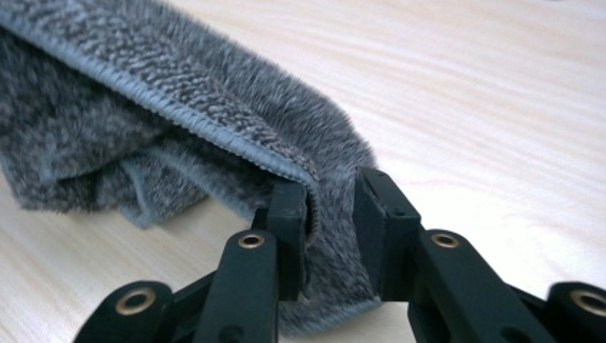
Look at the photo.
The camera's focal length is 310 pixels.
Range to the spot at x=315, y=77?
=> The depth is 229 mm.
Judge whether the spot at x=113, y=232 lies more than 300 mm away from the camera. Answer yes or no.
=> No
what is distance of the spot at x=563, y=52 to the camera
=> The depth is 234 mm.
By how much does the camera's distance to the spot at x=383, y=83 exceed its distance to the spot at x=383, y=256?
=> The spot at x=383, y=83 sits 146 mm further back.
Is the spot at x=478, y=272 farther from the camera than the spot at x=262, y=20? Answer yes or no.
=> No
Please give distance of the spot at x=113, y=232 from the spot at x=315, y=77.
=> Around 164 mm.
